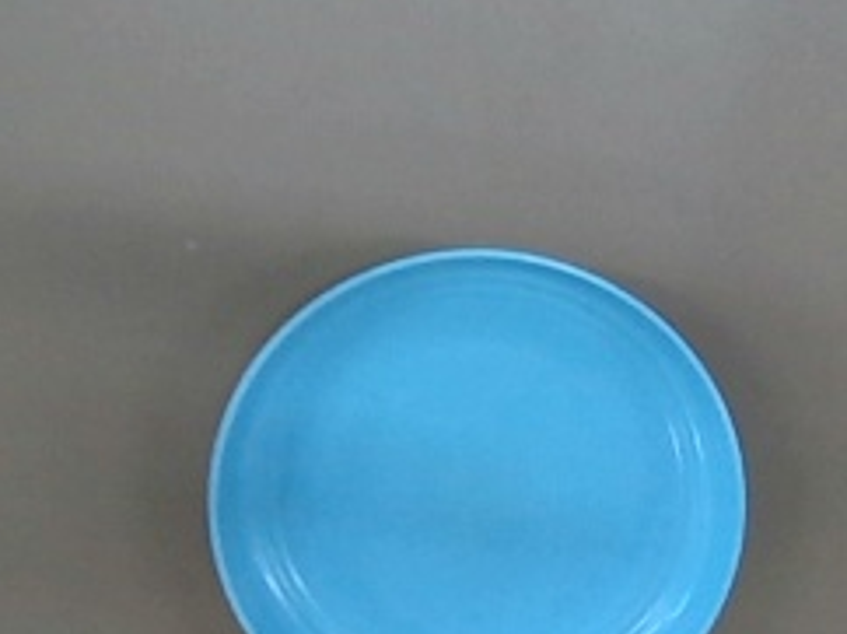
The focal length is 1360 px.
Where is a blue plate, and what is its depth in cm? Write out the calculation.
Pixel: (477, 481)
Edge pixels: (211, 502), (743, 502)
Span in pixels = 743 - 211 = 532 px
Actual span ≈ 19.7 cm
Distance = focal length · actual span / span in pixels = 1360 · 19.7 / 532 = 50.4 cm
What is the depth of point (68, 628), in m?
0.537
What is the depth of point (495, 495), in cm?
52.1
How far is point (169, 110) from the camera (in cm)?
49.7
